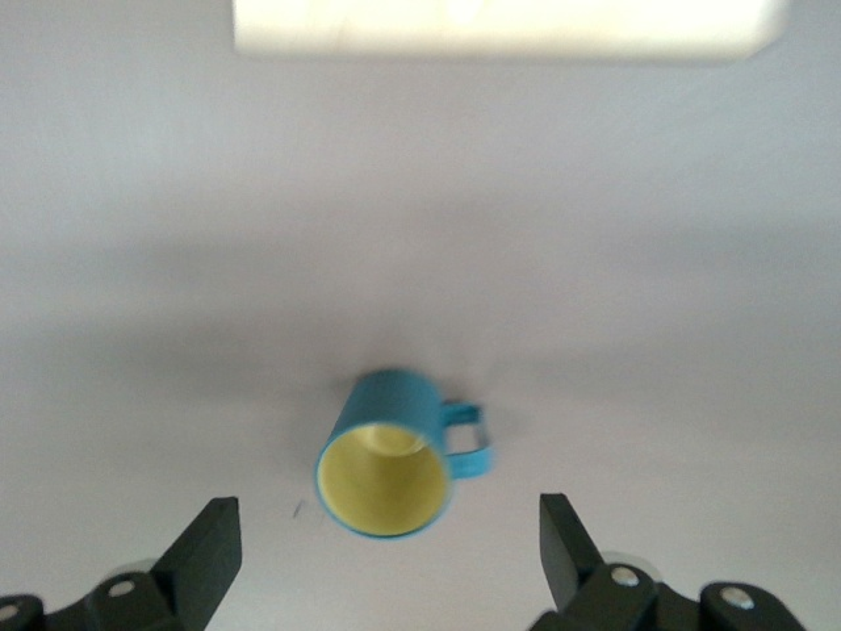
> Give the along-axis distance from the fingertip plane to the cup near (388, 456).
212 mm
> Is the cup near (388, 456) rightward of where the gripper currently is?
No
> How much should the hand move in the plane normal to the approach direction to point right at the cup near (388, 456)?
Left: 14 mm, down: 70 mm
